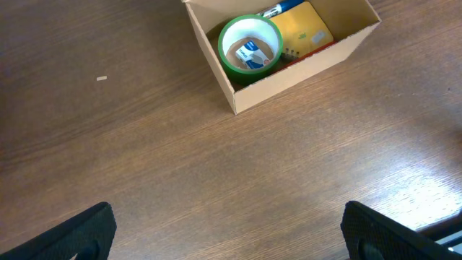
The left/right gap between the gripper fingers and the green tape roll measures 1.1 in to the right.
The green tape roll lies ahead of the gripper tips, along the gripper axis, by 12.1 in.
